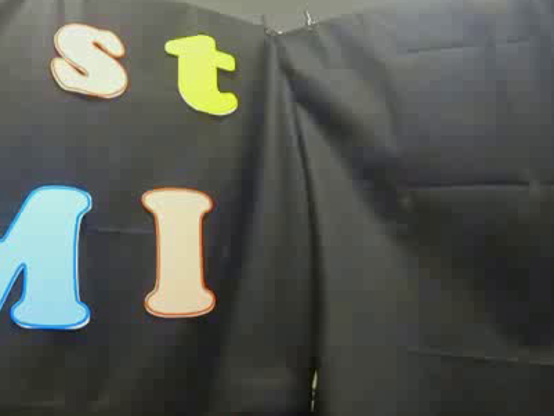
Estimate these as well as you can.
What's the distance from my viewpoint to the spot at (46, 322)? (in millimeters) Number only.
687
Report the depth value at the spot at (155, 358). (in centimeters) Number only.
81.7
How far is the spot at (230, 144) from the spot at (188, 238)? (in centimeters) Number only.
29.6
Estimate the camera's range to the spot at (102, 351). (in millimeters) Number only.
747
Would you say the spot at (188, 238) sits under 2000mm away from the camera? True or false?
True.
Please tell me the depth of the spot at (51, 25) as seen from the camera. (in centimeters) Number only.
85.1
